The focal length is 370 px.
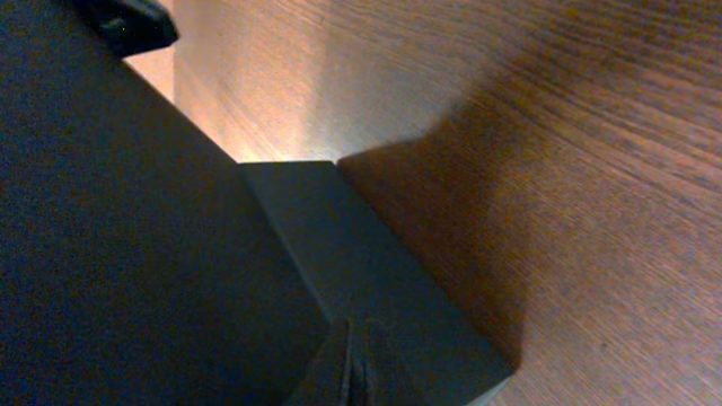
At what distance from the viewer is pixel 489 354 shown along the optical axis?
0.633 ft

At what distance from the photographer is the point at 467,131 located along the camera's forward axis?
0.647 ft

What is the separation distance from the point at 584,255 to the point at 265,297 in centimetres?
14.1

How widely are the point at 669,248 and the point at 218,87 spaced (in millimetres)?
573

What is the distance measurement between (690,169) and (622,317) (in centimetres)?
6.2

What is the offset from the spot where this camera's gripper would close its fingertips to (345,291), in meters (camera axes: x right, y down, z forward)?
(-0.006, 0.014, 0.104)

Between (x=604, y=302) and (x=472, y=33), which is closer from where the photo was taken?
(x=604, y=302)

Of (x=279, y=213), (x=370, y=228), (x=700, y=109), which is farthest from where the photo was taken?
(x=370, y=228)

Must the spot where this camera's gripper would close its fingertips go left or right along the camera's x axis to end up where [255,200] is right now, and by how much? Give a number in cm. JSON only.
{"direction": "left", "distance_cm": 6.4}

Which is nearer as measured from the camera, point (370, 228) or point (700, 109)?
point (700, 109)

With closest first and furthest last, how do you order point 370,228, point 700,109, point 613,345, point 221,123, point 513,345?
point 700,109, point 613,345, point 513,345, point 370,228, point 221,123

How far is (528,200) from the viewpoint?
17.3cm

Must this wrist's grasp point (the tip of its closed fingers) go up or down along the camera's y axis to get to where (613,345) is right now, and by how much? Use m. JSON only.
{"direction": "down", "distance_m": 0.025}

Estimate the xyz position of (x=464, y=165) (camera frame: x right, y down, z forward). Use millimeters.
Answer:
(59, -20, 202)

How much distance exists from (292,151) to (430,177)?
190 millimetres

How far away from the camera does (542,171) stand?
0.546ft

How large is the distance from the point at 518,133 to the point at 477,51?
49 mm

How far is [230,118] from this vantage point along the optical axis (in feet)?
1.736

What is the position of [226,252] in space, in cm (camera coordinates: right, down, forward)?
(-6.2, 2.4, 17.2)

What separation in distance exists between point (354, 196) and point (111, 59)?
170 mm

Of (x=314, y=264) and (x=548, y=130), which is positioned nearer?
(x=548, y=130)

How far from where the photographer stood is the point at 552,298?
16.9 cm

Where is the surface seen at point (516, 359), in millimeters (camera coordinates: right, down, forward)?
(82, 81, 188)

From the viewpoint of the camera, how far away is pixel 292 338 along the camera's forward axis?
0.159 metres

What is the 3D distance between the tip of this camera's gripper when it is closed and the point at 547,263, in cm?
11.5

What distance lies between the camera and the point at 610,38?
0.139m

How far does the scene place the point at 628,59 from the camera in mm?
135
